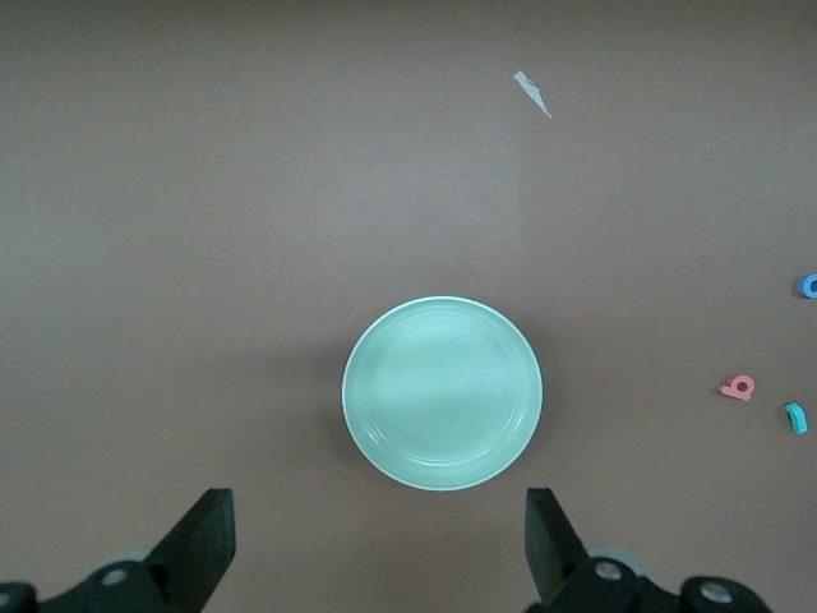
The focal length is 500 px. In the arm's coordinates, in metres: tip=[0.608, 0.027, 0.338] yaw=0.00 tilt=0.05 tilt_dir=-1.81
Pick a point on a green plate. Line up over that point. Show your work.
Green plate: at (443, 377)
Going straight down, the gripper lands at: (406, 329)
Offset right in the image ≈ 0.037 m
Offset up in the image ≈ -0.050 m
Image right, in the arm's axes = (cos(yaw), sin(yaw)) = (cos(0.00), sin(0.00)) = (1.000, 0.000)
Image up, in the arm's axes = (-sin(yaw), cos(yaw)) = (0.000, 1.000)
Move = offset right × image right + offset up × image up = 0.037 × (1.000, 0.000) + (-0.050) × (0.000, 1.000) = (0.037, -0.050) m
Target = tip + move = (0.608, 0.027) + (0.037, -0.050) = (0.645, -0.023) m
Distance to move = √(0.037² + (-0.050)²) = 0.062 m
Already lined up (within 0.02 m)? 0.062 ≥ 0.02, so no
